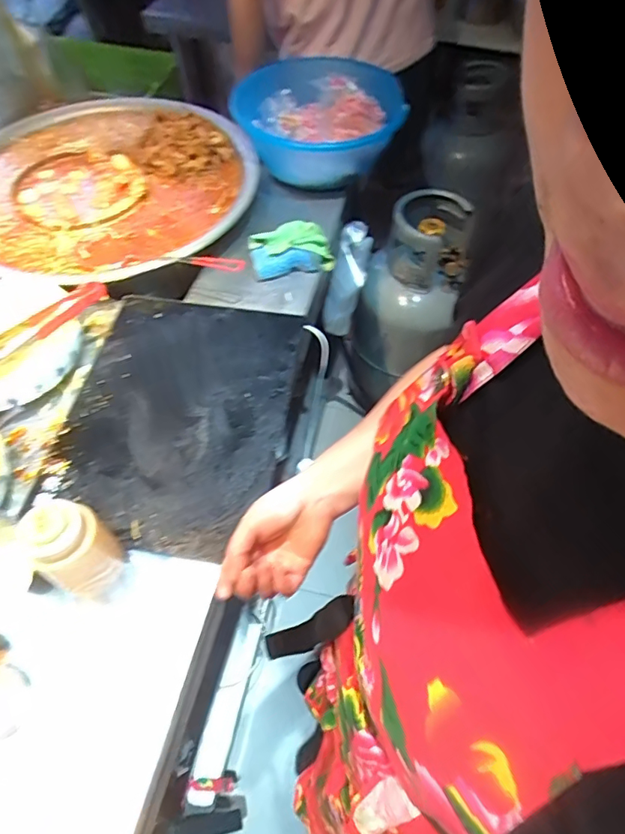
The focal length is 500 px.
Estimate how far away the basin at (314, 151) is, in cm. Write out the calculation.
Edges: (229, 113), (409, 113)
Physical span ≈ 38.2 cm
Apparent span = 409 − 229 = 180 px
Depth = focal length × physical span ÷ apparent span = 500 × 38.2 ÷ 180 = 106.1 cm
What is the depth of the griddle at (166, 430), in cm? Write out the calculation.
Edges: (204, 305), (145, 551)
Physical span ≈ 35.0 cm
Apparent span = √((204 − 145)² + (551 − 305)²) = 253 px
Depth = focal length × physical span ÷ apparent span = 500 × 35.0 ÷ 253 = 69.2 cm
